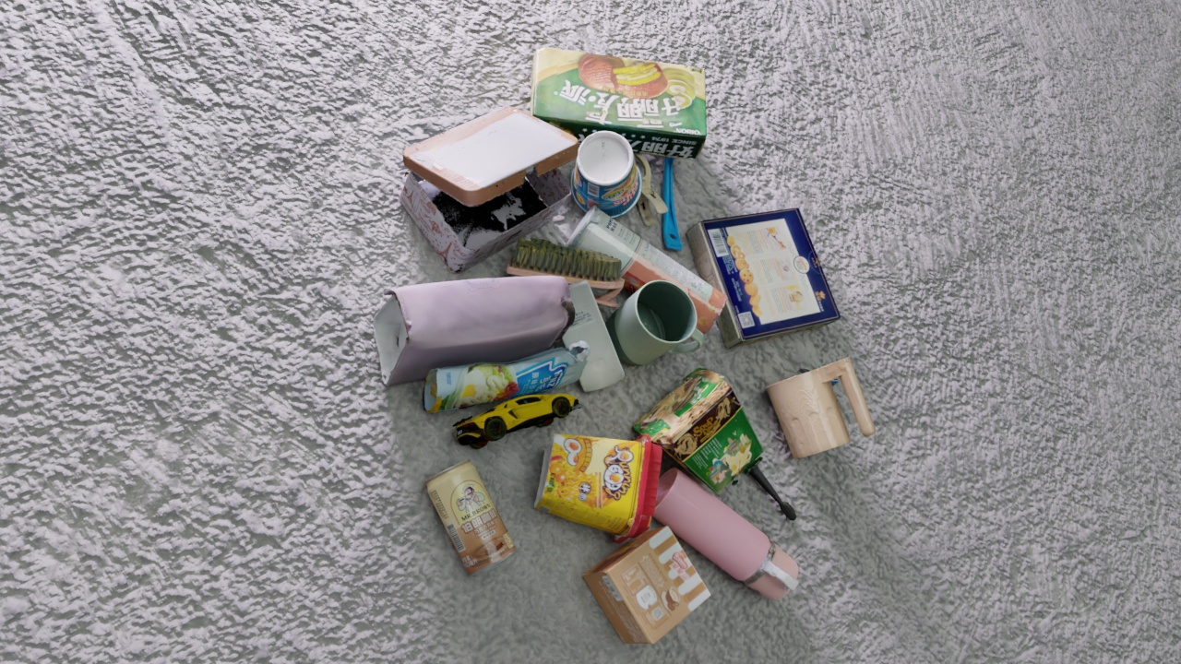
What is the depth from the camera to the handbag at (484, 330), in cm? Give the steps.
Edges: (375, 338), (569, 304)
Actual span across the view ≈ 22.2 cm
Span in the image = sqrt((569 - 375)^2 + (338 - 304)^2) = 197 px
Focal length ≈ 850 px
Depth = focal length * actual span / span in the image = 850 * 22.2 / 197 = 95.8 cm
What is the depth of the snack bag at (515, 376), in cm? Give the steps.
Edges: (422, 393), (586, 362)
Actual span across the view ≈ 19.0 cm
Span in the image = sqrt((586 - 422)^2 + (393 - 362)^2) = 167 px
Depth = focal length * actual span / span in the image = 850 * 19.0 / 167 = 96.7 cm
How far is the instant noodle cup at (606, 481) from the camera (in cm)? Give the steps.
Edges: (538, 488), (658, 488)
Actual span across the view ≈ 13.7 cm
Span in the image = 658 - 538 = 120 px
Depth = focal length * actual span / span in the image = 850 * 13.7 / 120 = 97.0 cm
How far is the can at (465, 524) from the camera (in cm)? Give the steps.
Edges: (446, 469), (494, 563)
Actual span across the view ≈ 11.5 cm
Span in the image = sqrt((494 - 446)^2 + (563 - 469)^2) = 106 px
Depth = focal length * actual span / span in the image = 850 * 11.5 / 106 = 92.2 cm
